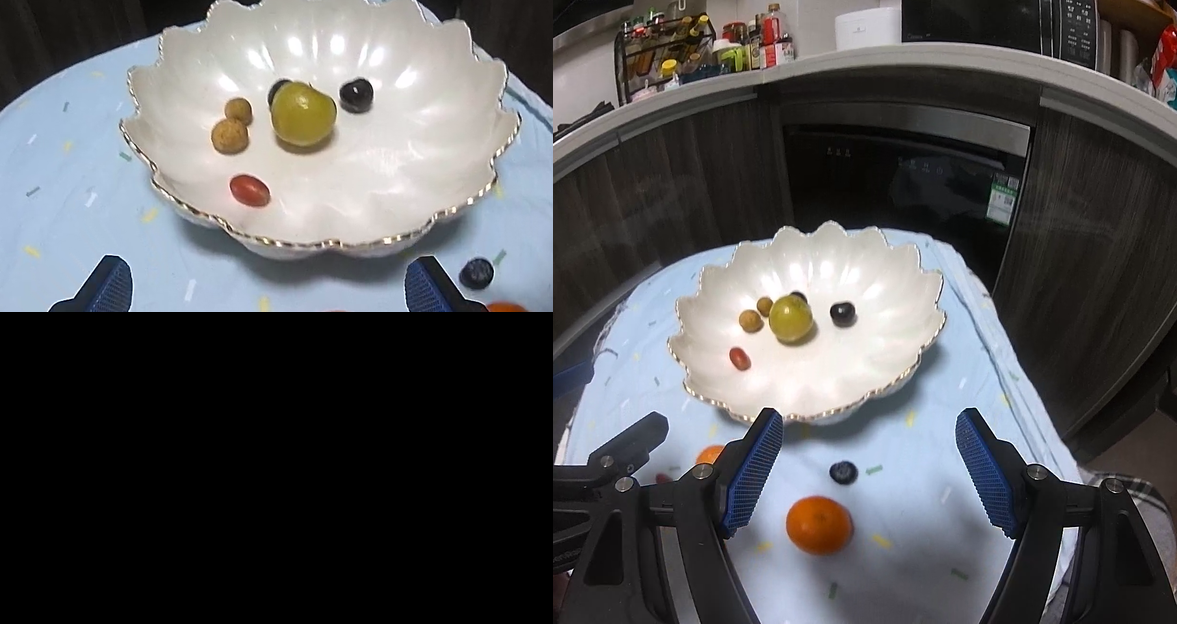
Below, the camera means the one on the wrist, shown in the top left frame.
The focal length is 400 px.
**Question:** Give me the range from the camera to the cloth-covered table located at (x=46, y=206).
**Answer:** 290 mm

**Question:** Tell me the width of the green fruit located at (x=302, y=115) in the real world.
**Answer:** 48 mm

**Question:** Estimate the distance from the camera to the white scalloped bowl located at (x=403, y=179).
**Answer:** 275 mm

